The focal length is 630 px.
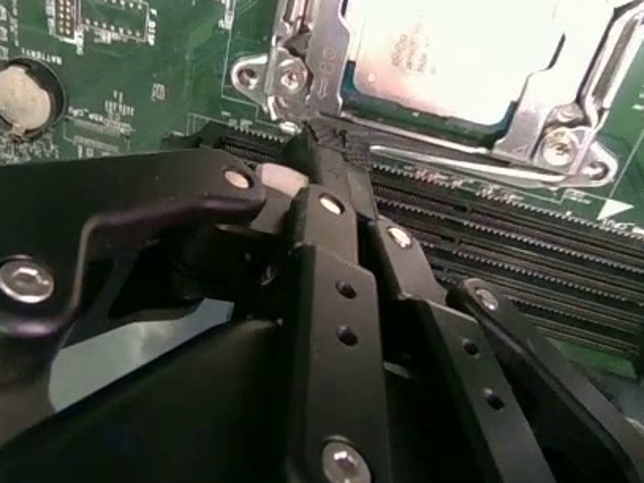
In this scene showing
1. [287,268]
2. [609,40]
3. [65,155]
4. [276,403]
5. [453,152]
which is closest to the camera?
[276,403]

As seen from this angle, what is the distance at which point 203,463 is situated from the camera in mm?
65

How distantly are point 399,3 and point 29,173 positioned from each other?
0.313 feet

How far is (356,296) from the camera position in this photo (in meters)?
0.09

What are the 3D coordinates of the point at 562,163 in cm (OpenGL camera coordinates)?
(6.0, 2.0, -16.0)

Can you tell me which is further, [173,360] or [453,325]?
[453,325]

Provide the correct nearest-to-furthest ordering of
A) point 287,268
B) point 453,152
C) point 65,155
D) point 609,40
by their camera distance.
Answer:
point 287,268, point 609,40, point 453,152, point 65,155

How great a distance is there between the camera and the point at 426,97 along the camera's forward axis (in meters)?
0.15

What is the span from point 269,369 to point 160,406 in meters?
0.02

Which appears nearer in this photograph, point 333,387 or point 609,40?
point 333,387

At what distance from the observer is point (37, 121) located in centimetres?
18.0

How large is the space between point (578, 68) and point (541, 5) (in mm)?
18

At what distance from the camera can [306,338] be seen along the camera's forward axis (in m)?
0.08

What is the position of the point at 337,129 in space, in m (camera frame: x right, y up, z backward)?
(0.004, 0.028, -0.157)

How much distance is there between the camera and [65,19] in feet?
0.55

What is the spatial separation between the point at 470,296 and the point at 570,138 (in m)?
0.06

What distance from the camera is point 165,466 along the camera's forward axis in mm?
62

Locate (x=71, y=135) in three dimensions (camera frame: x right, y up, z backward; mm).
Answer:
(-77, 33, -187)

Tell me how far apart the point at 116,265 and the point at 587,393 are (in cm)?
7.8

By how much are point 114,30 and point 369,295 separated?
116mm

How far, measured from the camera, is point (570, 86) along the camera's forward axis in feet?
0.49

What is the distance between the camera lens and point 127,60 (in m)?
0.17

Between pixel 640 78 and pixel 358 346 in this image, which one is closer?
pixel 358 346
